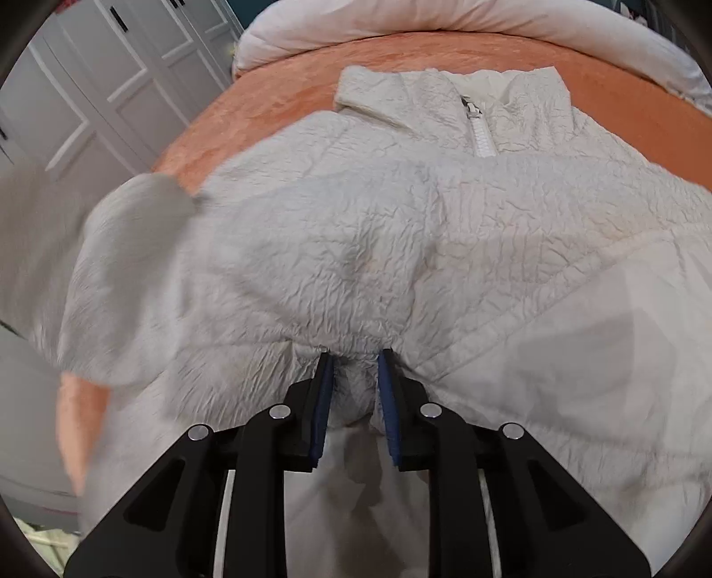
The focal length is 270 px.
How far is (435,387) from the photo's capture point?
0.103 meters

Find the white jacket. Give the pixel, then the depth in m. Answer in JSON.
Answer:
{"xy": [445, 249], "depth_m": 0.119}

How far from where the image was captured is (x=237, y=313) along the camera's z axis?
0.410ft

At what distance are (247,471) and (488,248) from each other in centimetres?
12.2

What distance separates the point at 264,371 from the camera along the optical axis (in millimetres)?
111

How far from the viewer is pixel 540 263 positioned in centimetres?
10.4

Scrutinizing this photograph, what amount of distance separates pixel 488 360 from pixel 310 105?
37.4cm

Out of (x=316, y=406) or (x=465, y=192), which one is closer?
(x=316, y=406)

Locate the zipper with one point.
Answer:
(483, 138)

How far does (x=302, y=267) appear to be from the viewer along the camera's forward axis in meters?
0.120

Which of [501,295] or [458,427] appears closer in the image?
[458,427]

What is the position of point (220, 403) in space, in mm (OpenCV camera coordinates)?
(-62, 52, 104)

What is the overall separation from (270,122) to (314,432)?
0.393 meters

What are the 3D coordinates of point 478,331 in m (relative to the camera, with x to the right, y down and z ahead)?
(0.050, 0.017, 0.105)

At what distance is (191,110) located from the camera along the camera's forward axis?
1008 mm

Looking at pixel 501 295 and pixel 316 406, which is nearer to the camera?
pixel 316 406

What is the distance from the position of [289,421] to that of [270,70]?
80.7cm

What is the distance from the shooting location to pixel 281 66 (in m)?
0.517

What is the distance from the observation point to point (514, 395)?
0.091m
